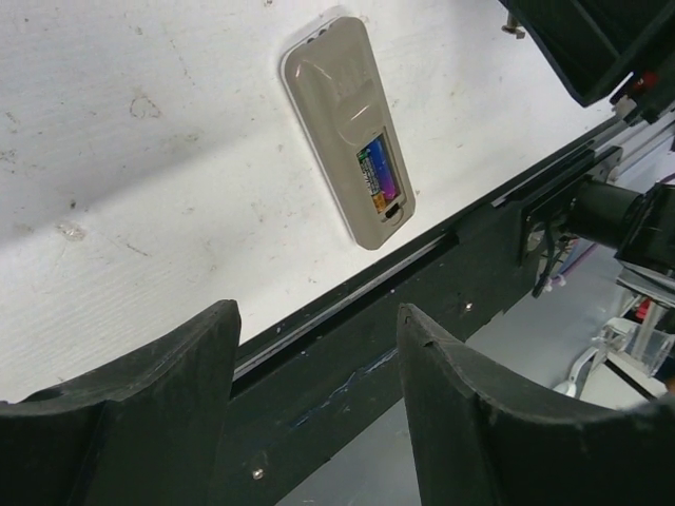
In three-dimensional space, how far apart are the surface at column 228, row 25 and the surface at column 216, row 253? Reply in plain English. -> About 0.108 m.
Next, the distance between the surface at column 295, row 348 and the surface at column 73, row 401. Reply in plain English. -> Around 0.250 m, point to point.
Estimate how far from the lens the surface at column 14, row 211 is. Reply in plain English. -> It's roughly 0.171 m from the lens.
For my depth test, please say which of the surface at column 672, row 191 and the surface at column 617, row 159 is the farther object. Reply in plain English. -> Looks like the surface at column 617, row 159.
